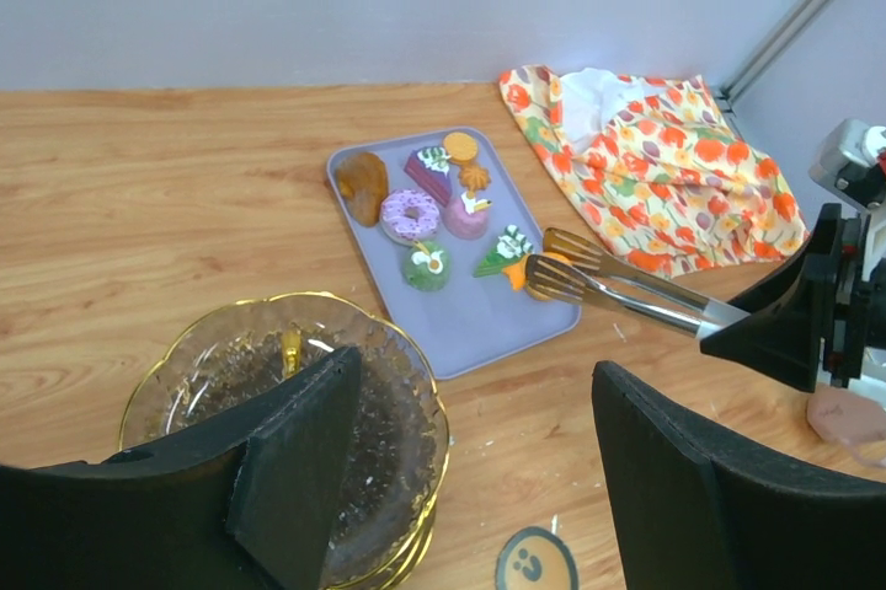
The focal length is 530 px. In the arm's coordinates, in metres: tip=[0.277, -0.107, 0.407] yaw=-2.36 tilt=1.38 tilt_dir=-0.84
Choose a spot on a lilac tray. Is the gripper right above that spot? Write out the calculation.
Lilac tray: at (474, 322)
Spot straight below the gripper: (401, 470)
Error right in the picture: about 0.095 m
Error up in the picture: about 0.211 m
Picture right, in the arm's axes = (cos(yaw), sin(yaw)) = (cos(-2.36), sin(-2.36)) = (-0.710, -0.704)
Picture up, in the arm's axes = (-sin(yaw), cos(yaw)) = (0.704, -0.710)
Move = error right * picture right + error up * picture up = 0.095 * (-0.710, -0.704) + 0.211 * (0.704, -0.710) = (0.081, -0.217) m
Goal = tip + move = (0.277, -0.107) + (0.081, -0.217) = (0.358, -0.324) m
Length of the move = sqrt(0.081^2 + (-0.217)^2) = 0.232 m
Lined up (within 0.02 m)? 0.232 >= 0.02, so no
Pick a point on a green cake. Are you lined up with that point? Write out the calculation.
Green cake: at (427, 263)
Spot straight below the gripper: (401, 470)
Error right in the picture: about 0.032 m
Error up in the picture: about 0.255 m
Picture right, in the arm's axes = (cos(yaw), sin(yaw)) = (cos(-2.36), sin(-2.36)) = (-0.710, -0.704)
Picture up, in the arm's axes = (-sin(yaw), cos(yaw)) = (0.704, -0.710)
Move = error right * picture right + error up * picture up = 0.032 * (-0.710, -0.704) + 0.255 * (0.704, -0.710) = (0.157, -0.204) m
Goal = tip + move = (0.277, -0.107) + (0.157, -0.204) = (0.434, -0.311) m
Length of the move = sqrt(0.157^2 + (-0.204)^2) = 0.257 m
Lined up (within 0.02 m)? 0.257 >= 0.02, so no
